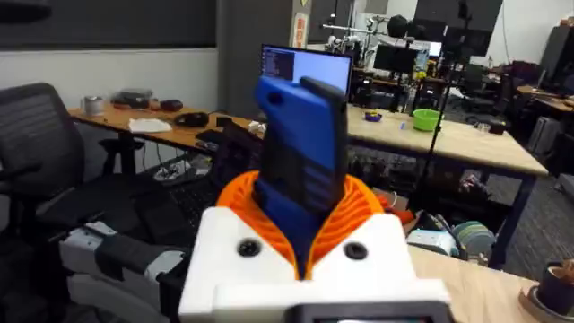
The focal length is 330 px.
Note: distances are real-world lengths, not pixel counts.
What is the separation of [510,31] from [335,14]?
306.6cm

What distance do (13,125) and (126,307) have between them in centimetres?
140.6

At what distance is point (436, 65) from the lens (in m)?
5.286

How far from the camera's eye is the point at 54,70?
5.866 feet

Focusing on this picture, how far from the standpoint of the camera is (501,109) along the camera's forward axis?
5403mm

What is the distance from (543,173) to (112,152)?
2.494 metres

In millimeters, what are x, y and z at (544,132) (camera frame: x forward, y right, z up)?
(4499, 3493, 336)

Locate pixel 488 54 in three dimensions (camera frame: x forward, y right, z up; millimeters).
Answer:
(5810, 3507, 1820)

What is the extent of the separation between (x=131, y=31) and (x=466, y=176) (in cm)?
270.6

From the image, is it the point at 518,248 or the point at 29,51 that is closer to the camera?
the point at 29,51

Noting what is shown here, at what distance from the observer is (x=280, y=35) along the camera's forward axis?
9.751 ft

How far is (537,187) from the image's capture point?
3.700 m

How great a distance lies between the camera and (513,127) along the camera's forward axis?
531.4 cm

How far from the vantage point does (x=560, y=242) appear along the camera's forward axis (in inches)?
105.15

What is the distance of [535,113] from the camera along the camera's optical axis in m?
5.088

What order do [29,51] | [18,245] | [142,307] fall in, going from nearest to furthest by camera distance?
1. [142,307]
2. [29,51]
3. [18,245]

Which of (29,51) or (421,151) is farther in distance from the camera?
(421,151)

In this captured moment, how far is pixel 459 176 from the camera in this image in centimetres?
239.0

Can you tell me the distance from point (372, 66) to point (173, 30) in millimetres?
3510

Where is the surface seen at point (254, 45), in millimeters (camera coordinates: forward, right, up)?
(3116, -345, 1060)

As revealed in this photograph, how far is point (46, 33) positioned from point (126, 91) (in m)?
0.530

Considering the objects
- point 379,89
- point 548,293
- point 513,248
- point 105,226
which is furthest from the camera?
point 379,89

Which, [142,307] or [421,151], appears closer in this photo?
[142,307]
